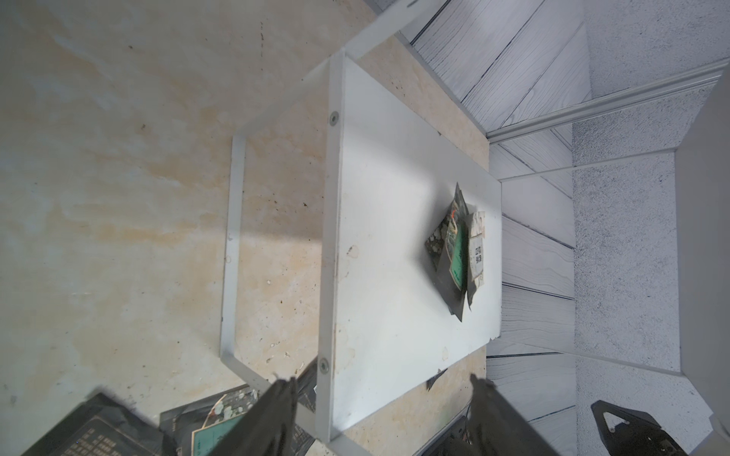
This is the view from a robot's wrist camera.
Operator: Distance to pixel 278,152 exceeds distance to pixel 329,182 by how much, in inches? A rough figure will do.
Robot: 5 inches
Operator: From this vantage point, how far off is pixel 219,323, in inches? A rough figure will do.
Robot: 9 inches
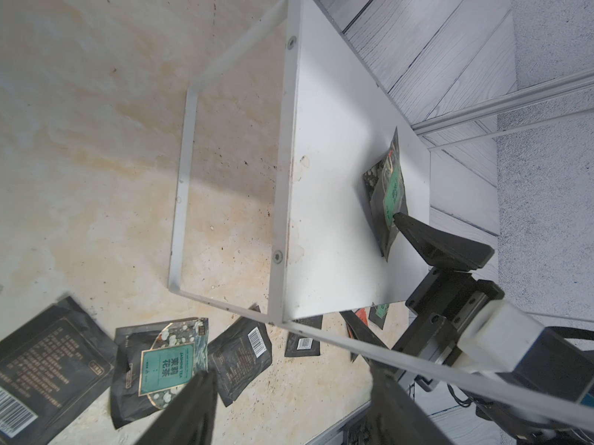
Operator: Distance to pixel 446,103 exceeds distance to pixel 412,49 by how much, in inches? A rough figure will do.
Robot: 7 inches
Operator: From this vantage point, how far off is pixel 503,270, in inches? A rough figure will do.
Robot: 27 inches
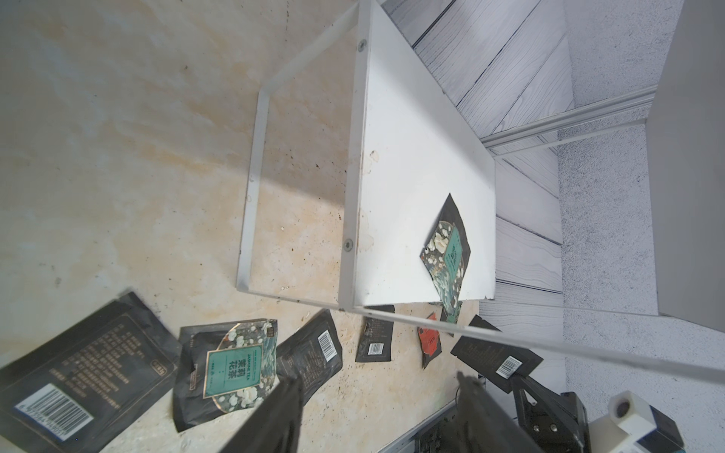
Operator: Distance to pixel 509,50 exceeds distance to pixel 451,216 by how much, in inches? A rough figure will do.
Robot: 12 inches
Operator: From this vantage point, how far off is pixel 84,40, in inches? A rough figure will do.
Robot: 7 inches
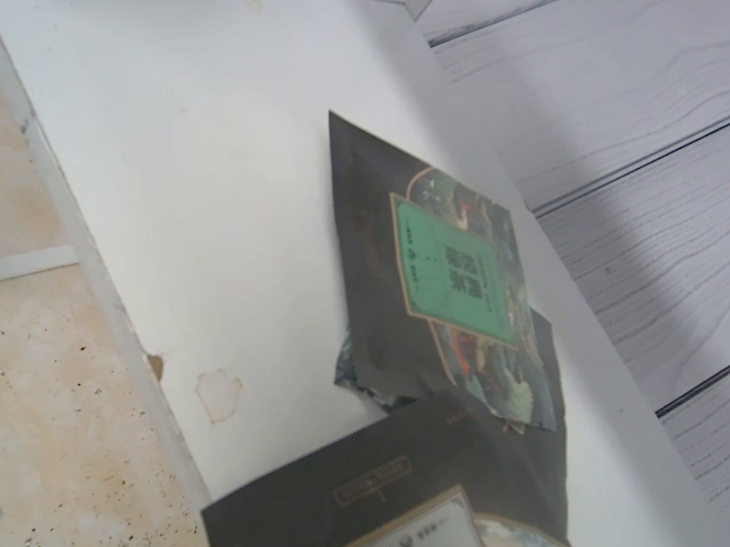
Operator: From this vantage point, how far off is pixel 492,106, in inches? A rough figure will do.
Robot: 21 inches
